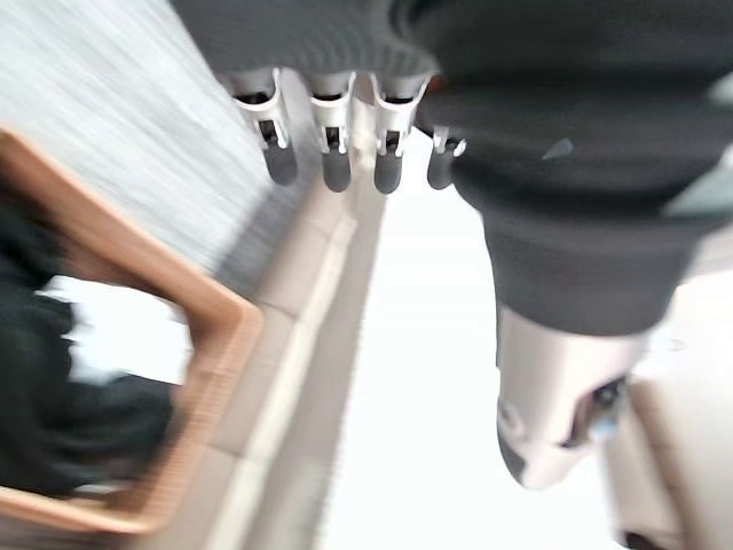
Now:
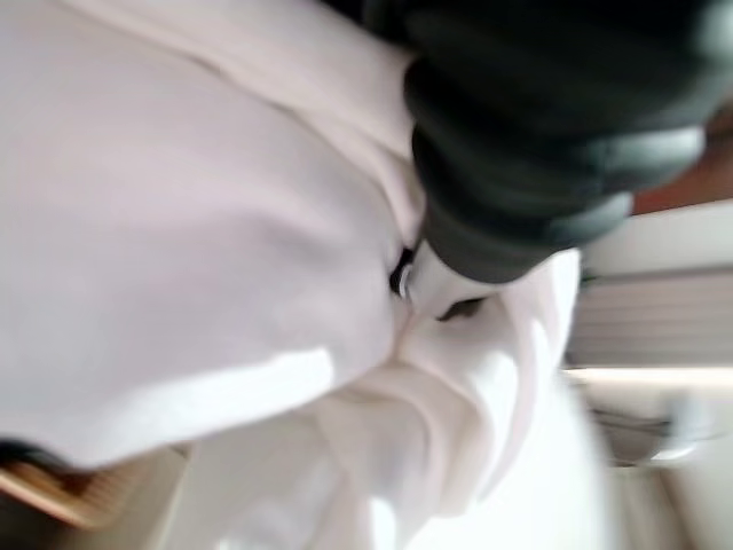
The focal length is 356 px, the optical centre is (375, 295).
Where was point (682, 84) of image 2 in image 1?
on the gripper
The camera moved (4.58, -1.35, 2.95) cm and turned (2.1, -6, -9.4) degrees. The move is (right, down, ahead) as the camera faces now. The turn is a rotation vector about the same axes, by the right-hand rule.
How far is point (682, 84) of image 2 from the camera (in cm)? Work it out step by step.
Same point in image 1: it moves with the camera, so can't triangulate
Depth by eye ≈ 5.5 cm
